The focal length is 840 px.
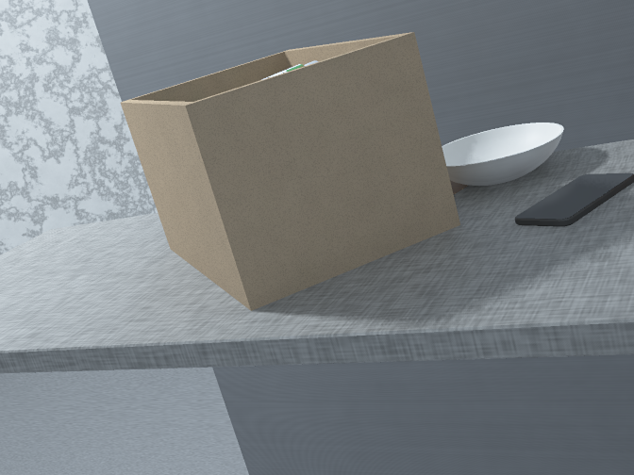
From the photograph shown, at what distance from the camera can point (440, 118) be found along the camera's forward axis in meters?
1.550

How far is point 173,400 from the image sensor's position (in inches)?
114.03

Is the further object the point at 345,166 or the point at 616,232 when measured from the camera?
the point at 345,166

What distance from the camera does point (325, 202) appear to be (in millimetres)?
879

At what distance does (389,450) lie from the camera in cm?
189.7

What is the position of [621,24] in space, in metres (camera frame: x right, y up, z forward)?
(0.490, 0.343, 1.356)

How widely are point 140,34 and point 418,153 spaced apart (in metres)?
1.047

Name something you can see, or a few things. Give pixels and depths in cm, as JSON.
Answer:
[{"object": "bowl", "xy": [499, 148], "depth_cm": 116.0}, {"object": "phone", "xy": [575, 200], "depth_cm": 89.4}]

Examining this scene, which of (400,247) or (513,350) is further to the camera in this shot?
(400,247)

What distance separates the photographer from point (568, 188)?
0.941 m

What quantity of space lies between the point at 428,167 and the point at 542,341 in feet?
1.016

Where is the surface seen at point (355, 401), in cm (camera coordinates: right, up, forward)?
(8.6, -37.0, 188.8)

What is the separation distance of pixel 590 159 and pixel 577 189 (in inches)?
5.86

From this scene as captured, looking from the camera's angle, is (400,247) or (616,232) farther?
(400,247)

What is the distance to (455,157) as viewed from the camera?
1156mm

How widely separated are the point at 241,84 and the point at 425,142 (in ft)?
1.265

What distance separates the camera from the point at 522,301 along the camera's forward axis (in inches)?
27.80

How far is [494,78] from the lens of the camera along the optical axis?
58.20 inches
